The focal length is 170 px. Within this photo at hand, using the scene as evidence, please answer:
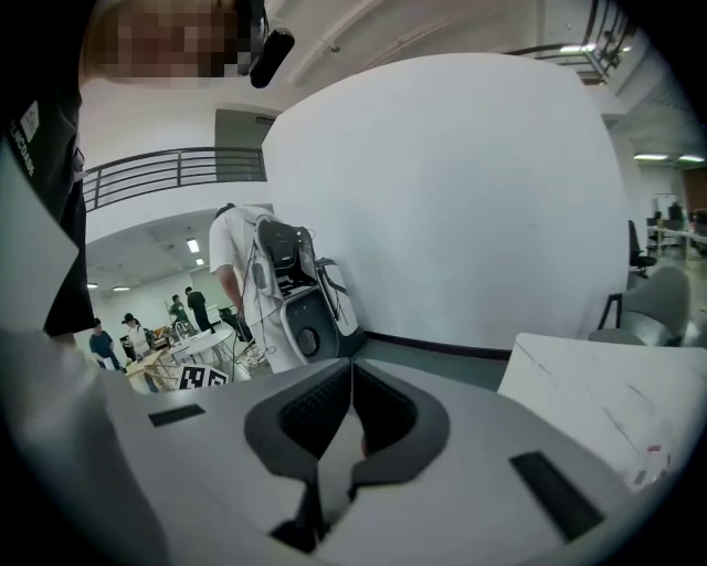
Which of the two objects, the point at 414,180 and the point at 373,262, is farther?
the point at 373,262

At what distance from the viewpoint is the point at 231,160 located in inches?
90.52

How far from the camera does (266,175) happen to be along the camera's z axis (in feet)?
8.601

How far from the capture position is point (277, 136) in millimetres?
2105

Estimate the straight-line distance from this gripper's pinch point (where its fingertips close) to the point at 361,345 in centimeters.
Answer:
181.8

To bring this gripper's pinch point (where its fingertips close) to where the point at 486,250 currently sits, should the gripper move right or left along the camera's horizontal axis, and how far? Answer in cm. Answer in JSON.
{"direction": "right", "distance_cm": 88.7}

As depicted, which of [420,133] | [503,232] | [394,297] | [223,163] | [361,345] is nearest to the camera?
[503,232]

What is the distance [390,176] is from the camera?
4.025 feet

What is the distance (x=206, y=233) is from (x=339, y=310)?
10.984ft

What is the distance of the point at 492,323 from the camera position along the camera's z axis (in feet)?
3.310

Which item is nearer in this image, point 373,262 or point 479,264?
point 479,264

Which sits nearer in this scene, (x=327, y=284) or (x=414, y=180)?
(x=414, y=180)

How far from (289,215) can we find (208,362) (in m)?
2.844

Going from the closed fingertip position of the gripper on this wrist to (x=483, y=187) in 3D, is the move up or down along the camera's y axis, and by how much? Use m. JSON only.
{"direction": "up", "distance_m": 0.647}

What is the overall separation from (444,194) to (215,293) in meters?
7.152

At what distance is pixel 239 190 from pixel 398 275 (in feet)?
9.424

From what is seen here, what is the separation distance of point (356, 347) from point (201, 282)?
6314 mm

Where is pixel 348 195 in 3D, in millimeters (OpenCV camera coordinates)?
(-65, -849, 1562)

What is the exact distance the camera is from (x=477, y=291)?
104.0 cm

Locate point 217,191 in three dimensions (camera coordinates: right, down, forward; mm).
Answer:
(-2198, -1404, 2017)

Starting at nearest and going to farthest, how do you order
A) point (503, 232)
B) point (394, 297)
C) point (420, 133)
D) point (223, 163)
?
point (503, 232) < point (420, 133) < point (394, 297) < point (223, 163)

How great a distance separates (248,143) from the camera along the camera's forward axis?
113.63 inches

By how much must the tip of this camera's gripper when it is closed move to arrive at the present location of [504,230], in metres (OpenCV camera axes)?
(0.954, -0.366, 0.717)

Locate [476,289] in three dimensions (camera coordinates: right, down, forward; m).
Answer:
(0.874, 0.067, 1.042)

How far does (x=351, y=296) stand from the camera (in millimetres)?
1948

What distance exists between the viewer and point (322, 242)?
2.039 meters

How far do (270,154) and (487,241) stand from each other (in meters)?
3.466
